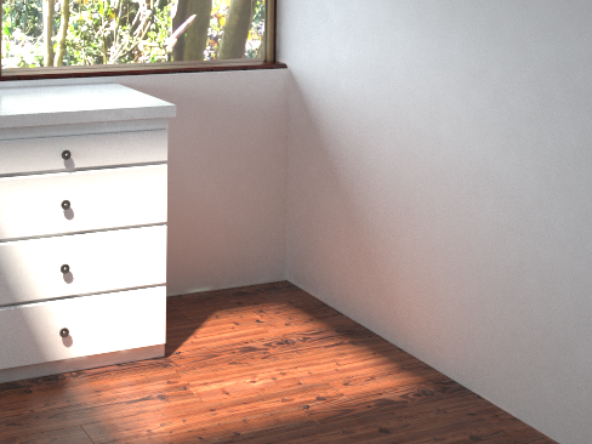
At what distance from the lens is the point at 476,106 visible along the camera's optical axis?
3527 millimetres

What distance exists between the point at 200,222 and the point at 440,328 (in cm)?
112

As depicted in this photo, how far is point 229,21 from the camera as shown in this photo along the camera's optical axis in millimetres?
4458

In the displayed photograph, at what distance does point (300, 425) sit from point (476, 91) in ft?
3.82

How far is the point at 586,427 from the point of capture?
131 inches

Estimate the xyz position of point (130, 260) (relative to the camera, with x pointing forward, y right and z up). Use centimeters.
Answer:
(369, -56, -13)

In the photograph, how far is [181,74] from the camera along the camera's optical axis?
4269 mm

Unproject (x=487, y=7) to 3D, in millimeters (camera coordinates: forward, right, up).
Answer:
(3405, 613, 673)

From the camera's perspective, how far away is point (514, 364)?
3561mm

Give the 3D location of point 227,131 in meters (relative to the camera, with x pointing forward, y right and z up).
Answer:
(4.44, -0.28, 0.36)

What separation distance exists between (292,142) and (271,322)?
764 millimetres

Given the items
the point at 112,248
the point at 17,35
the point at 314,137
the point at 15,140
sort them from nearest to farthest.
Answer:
the point at 15,140
the point at 112,248
the point at 17,35
the point at 314,137

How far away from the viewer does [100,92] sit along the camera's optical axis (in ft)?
12.7

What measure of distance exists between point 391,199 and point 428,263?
0.28 meters

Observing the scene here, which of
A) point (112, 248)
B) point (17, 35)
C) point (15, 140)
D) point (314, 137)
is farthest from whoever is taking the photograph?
point (314, 137)

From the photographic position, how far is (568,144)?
321 centimetres

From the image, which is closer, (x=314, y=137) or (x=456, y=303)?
(x=456, y=303)

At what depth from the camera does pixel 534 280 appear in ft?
11.2

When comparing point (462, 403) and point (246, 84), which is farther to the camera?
point (246, 84)

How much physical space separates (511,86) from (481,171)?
0.32 meters

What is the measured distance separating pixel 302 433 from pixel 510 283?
784 millimetres

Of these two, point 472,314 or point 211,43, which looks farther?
point 211,43

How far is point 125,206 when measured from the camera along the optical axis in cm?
363
